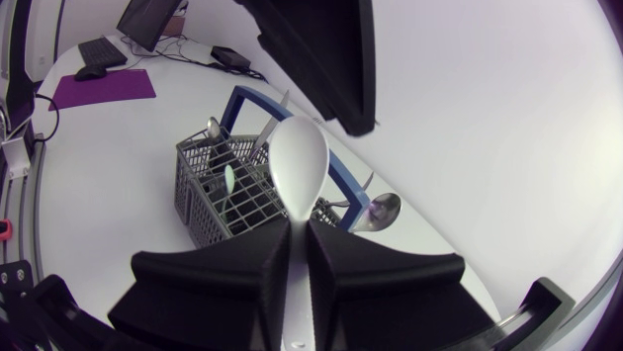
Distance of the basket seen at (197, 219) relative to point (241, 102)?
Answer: roughly 16.3 centimeters
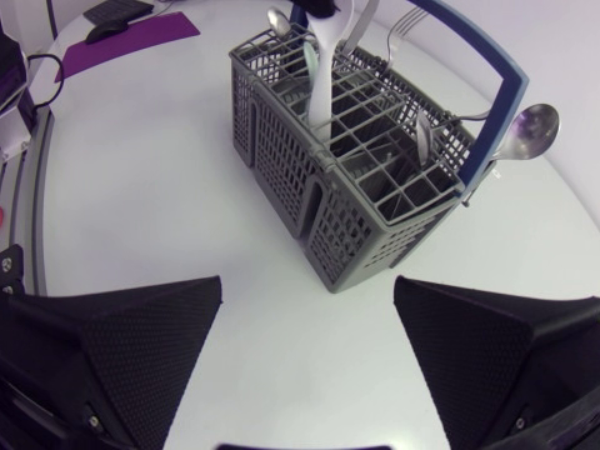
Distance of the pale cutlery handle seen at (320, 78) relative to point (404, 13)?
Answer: roughly 77.0 centimeters
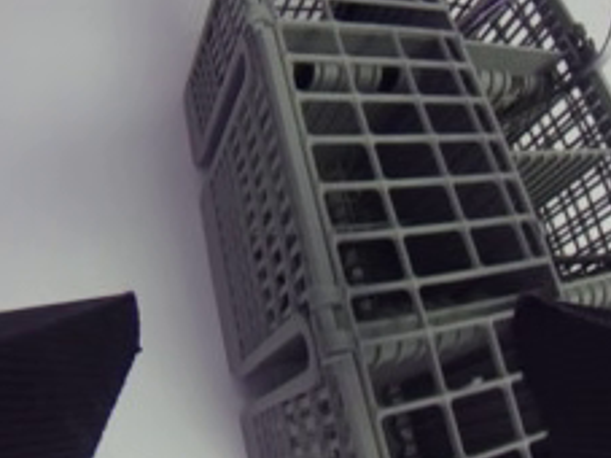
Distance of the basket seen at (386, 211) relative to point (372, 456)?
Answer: roughly 6.4 centimeters
